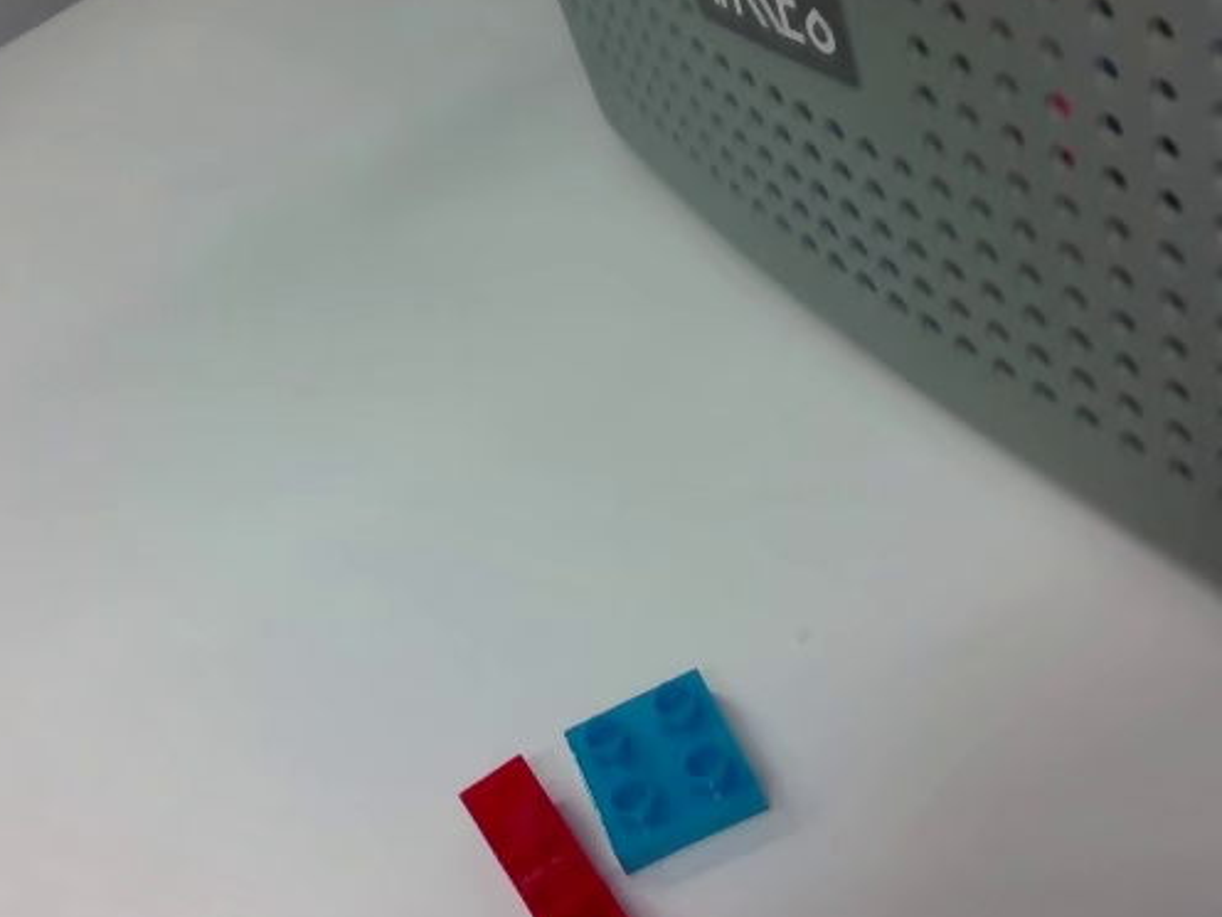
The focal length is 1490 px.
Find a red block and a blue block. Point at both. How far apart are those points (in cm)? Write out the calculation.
Red block: at (555, 905), depth ≈ 28.9 cm
Blue block: at (668, 767), depth ≈ 30.0 cm
Gap across the image ≈ 3.4 cm
Depth gap = 30.0 − 28.9 = 1.1 cm
Distance = √(gap across the image² + depth gap²) = √(3.4² + 1.1²) = 3.6 cm
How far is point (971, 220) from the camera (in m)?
0.277
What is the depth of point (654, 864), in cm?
29.7
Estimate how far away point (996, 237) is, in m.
0.273
